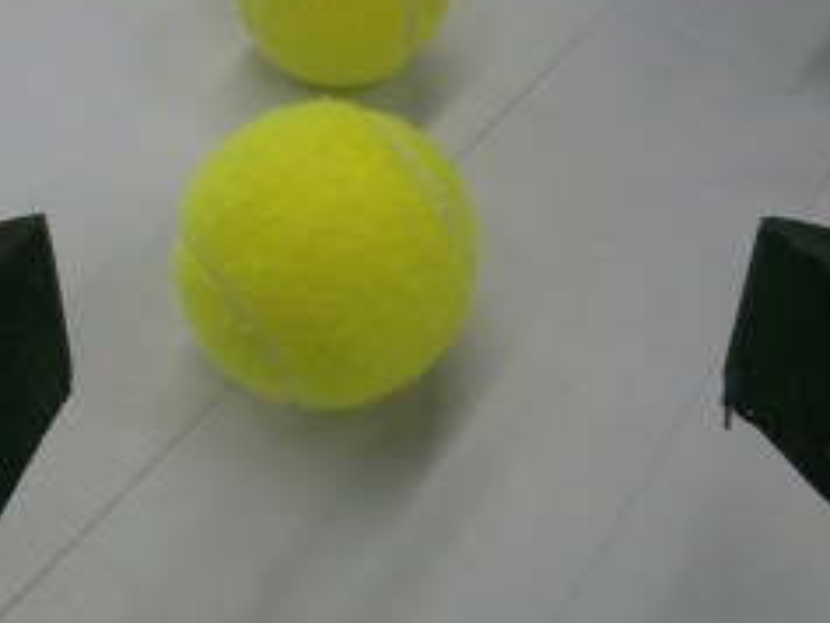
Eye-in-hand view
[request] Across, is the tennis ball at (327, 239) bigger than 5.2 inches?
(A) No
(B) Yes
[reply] (A) No
